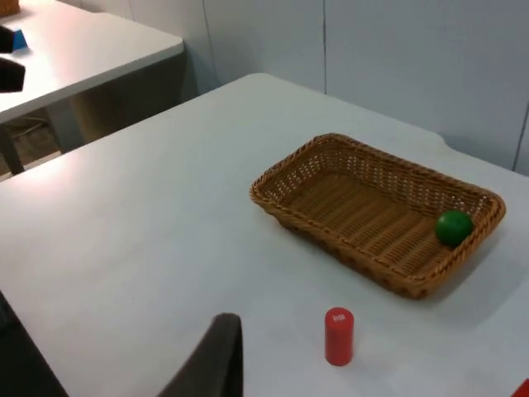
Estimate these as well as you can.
<question>Would shifting the ball to the right, in the camera's view, reduce its clearance from the cylinder at <339, 336>?
1. no
2. yes</question>
<answer>1</answer>
<question>With the camera held level facing north, which way from centre lies the basket at <355, 252>, west or east?
1. east
2. west</question>
<answer>1</answer>
<question>Should a centred tool travel away from or towards the right side of the frame to grab the ball?
1. away from
2. towards</question>
<answer>2</answer>
<question>Would a sleeve tailored to the cylinder at <339, 336> be too loose on the basket at <355, 252>?
1. no
2. yes</question>
<answer>1</answer>
